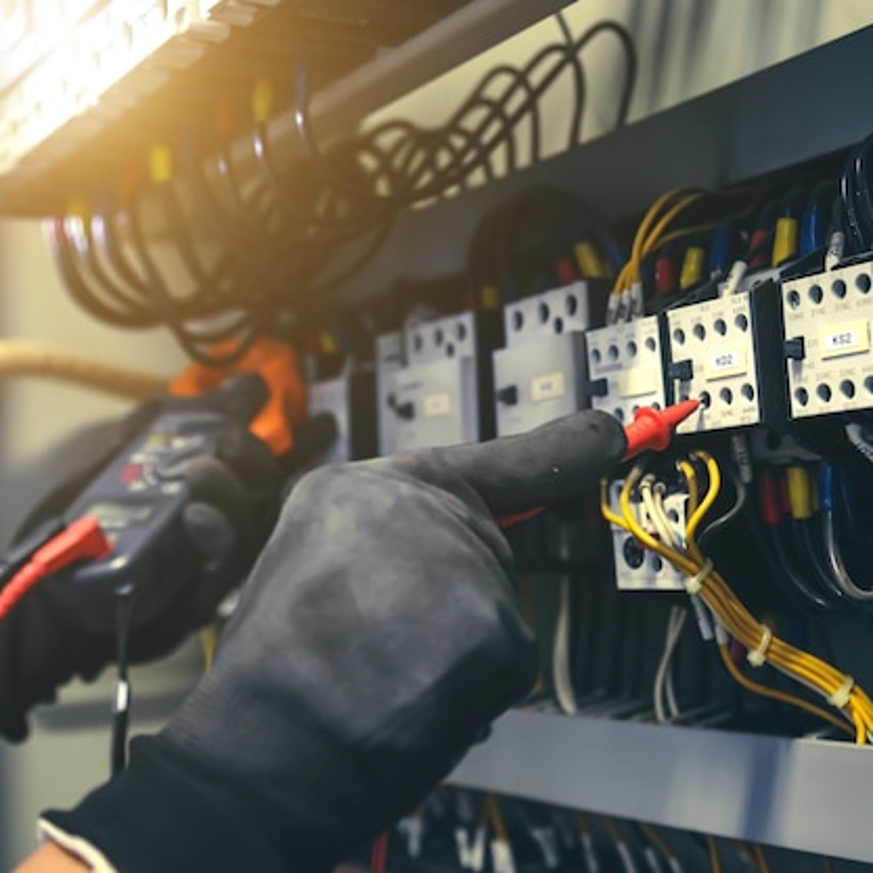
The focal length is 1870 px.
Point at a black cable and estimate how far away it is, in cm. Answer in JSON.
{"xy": [122, 679], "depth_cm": 92.6}
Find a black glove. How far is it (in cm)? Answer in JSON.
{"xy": [189, 589], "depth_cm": 101.6}
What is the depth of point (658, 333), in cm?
82.2
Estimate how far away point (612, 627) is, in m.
0.985
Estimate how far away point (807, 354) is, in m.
0.774
